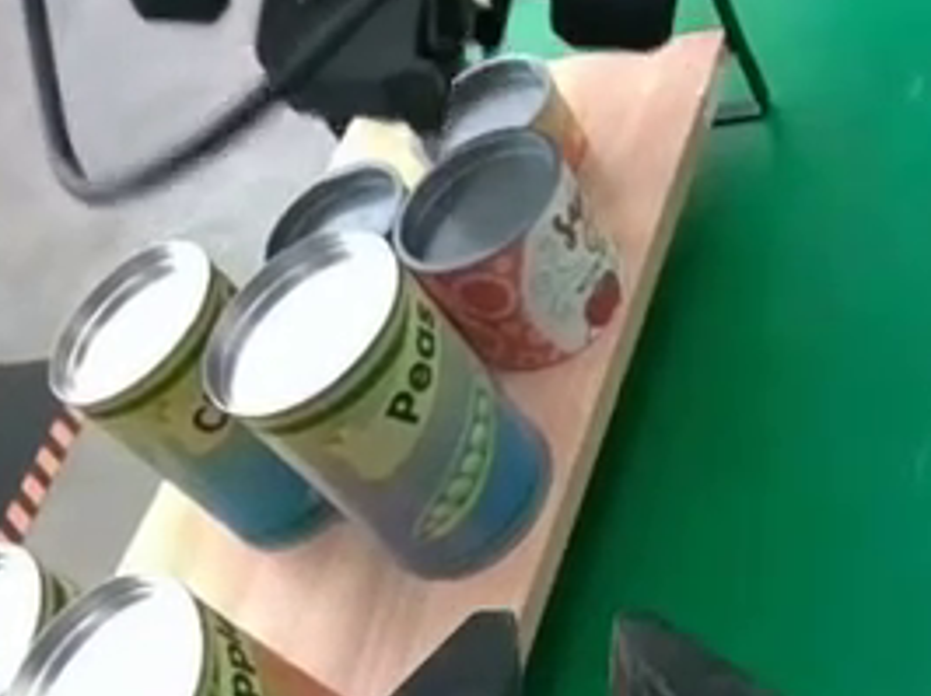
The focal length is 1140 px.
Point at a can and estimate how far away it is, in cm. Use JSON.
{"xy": [348, 375], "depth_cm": 30.1}
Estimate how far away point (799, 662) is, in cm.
34.1
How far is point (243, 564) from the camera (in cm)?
42.5
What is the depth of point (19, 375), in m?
2.513
